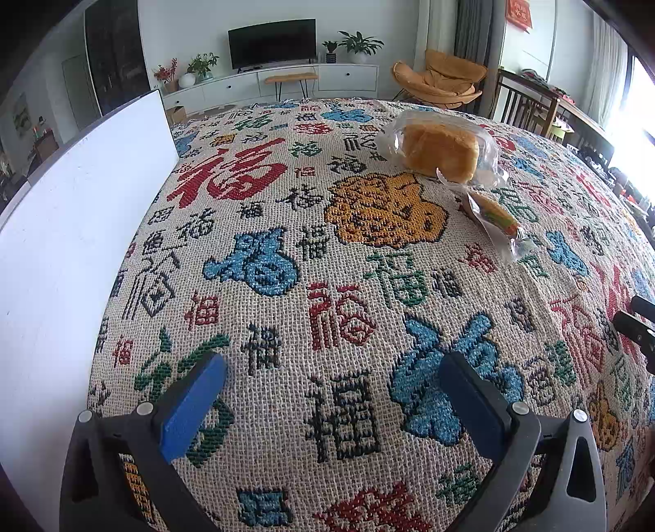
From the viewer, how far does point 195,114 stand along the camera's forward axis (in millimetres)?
1920

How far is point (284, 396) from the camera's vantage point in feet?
0.33

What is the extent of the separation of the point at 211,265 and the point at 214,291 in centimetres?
2.1

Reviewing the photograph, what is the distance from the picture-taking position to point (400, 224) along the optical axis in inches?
6.51

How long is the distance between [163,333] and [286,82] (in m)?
2.65

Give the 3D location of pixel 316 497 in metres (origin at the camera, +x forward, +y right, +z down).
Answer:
(0.075, -0.006, 0.088)

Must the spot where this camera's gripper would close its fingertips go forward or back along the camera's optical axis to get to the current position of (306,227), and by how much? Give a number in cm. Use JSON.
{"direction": "forward", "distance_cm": 3.2}

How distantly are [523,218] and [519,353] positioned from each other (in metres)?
0.14

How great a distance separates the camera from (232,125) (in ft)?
1.00

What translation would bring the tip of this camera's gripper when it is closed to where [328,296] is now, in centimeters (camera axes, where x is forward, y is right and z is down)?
(0.1, -0.1, -2.7)

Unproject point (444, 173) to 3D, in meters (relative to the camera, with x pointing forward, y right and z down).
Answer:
(0.190, 0.099, -0.094)

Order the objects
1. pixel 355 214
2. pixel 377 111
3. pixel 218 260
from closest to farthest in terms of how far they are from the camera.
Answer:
pixel 218 260, pixel 355 214, pixel 377 111

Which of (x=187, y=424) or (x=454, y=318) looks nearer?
(x=187, y=424)

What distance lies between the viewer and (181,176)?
0.21 m

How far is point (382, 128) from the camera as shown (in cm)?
27.8

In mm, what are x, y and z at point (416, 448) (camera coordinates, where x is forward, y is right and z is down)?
(86, 36, 71)

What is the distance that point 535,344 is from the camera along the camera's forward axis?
110mm

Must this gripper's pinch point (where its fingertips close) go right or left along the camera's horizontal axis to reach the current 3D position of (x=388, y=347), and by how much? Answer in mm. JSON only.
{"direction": "right", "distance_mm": 28}

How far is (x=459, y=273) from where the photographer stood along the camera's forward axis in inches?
5.50

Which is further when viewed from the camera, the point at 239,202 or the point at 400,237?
the point at 239,202

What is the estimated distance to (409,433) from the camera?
0.09 m

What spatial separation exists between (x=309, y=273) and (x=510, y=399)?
130 millimetres

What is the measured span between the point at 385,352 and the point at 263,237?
10.4 cm

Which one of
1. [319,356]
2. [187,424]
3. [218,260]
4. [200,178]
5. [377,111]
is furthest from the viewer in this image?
[377,111]

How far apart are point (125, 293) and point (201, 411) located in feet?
0.38

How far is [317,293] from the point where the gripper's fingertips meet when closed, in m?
0.03

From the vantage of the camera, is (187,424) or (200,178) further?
(200,178)
